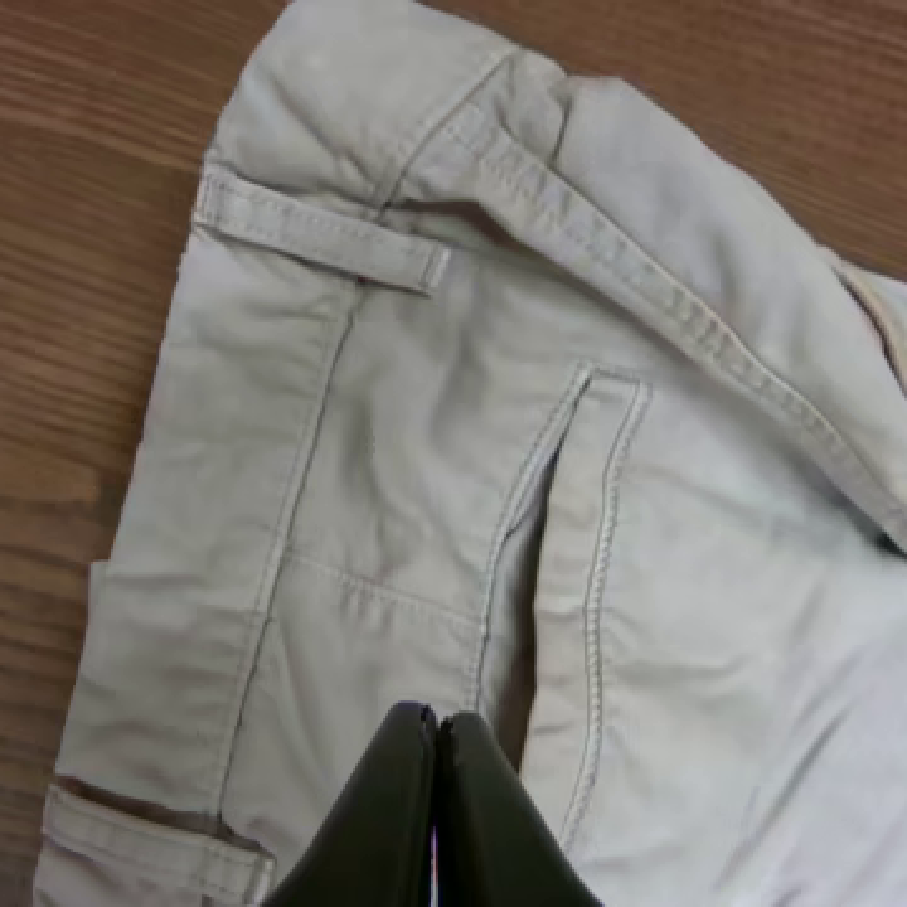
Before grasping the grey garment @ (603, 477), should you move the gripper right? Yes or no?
Yes.
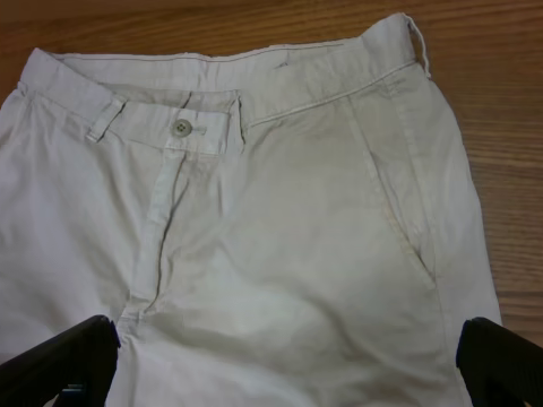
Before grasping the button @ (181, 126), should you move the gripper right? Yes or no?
No.
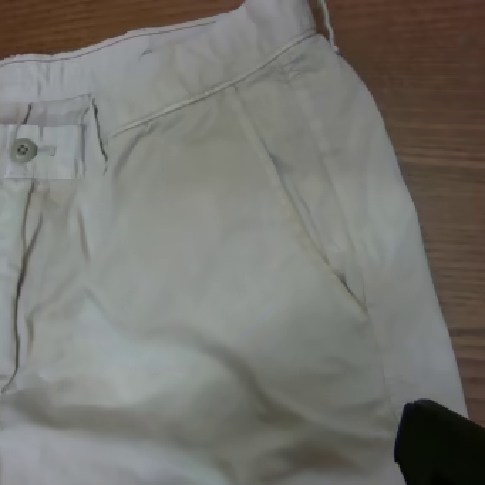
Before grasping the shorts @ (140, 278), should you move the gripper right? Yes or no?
No.
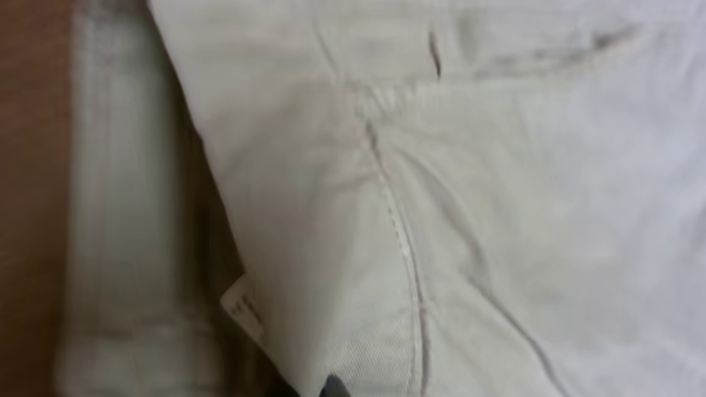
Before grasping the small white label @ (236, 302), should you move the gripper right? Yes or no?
No.
